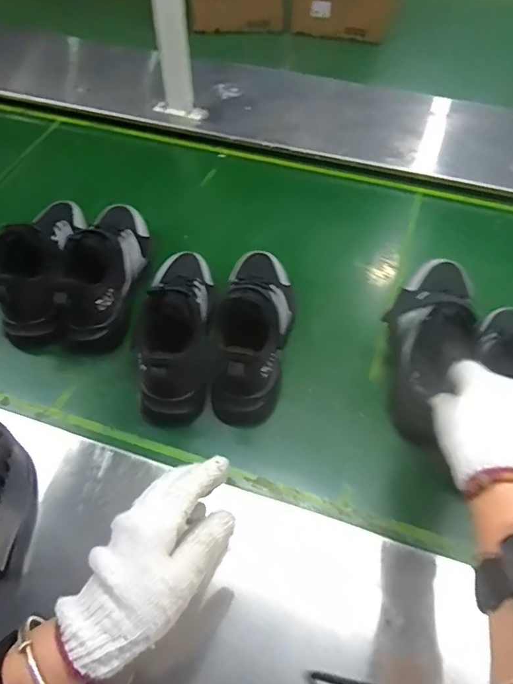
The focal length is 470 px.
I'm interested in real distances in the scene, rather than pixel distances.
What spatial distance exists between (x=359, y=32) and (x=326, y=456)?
2.57 m

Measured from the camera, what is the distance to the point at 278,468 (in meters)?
0.57

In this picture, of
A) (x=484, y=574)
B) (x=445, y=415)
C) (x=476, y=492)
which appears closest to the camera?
(x=484, y=574)

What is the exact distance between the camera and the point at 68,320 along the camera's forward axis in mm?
573

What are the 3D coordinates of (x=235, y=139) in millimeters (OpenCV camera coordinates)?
(-37, -351, 821)

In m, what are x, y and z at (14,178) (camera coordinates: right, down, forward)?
(-0.395, -0.267, 0.769)

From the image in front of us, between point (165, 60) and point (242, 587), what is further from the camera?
point (165, 60)

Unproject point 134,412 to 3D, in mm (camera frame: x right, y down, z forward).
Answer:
(-138, 80, 537)

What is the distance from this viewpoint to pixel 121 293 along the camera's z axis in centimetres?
58.6

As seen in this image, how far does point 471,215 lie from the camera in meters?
0.73

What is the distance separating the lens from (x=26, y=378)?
58.1cm

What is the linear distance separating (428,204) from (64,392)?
23.16 inches

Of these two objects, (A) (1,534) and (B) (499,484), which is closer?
(B) (499,484)

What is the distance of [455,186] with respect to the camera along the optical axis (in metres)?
0.78

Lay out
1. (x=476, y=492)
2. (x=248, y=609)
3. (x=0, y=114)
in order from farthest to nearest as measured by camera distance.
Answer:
1. (x=0, y=114)
2. (x=248, y=609)
3. (x=476, y=492)

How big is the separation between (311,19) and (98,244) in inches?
94.38

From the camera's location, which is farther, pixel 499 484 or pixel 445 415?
pixel 445 415

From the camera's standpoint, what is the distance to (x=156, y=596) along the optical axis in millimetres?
311

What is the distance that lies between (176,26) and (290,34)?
2.03 meters

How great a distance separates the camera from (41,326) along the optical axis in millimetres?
575

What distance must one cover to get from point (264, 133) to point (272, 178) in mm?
90

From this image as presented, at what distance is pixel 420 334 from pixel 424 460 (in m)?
0.14

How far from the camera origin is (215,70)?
0.92 metres
